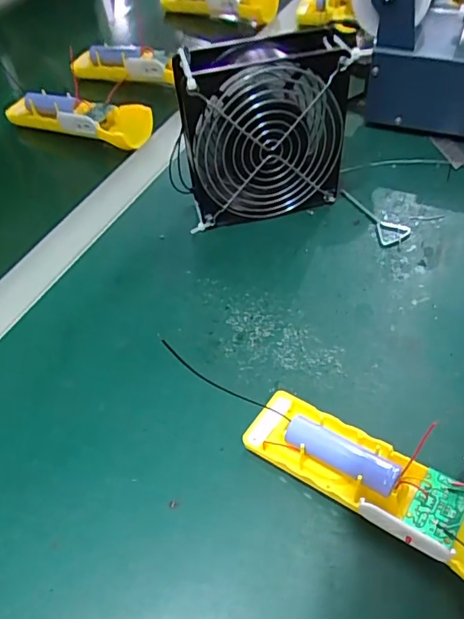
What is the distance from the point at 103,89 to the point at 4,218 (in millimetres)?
519

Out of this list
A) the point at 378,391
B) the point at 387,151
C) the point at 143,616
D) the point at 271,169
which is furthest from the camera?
the point at 387,151

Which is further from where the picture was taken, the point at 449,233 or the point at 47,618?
the point at 449,233

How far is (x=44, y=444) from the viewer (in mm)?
309

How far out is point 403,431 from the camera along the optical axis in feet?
0.957

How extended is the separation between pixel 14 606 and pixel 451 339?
31.6 cm

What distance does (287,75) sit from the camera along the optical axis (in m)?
0.355

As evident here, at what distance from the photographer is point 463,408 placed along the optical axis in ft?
0.964

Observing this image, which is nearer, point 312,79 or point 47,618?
point 47,618

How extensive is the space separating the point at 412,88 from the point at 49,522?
0.468m

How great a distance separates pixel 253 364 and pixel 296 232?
0.143 meters

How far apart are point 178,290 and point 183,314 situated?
2.7cm

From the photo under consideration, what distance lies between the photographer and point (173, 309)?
14.64 inches

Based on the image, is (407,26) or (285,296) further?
(407,26)

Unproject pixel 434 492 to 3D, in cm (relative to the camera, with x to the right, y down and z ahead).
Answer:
(10.7, 9.6, 23.5)

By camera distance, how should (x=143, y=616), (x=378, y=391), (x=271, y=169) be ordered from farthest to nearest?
(x=271, y=169) → (x=378, y=391) → (x=143, y=616)

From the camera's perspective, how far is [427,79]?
0.458 metres

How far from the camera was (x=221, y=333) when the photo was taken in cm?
35.3

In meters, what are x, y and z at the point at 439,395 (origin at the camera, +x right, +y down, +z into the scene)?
(0.137, 0.057, 0.304)

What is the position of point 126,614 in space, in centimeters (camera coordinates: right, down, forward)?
(-5.5, 15.9, 23.4)

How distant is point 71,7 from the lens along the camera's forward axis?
2.996ft

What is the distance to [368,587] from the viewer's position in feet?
0.761

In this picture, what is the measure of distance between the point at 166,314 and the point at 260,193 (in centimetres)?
13.1
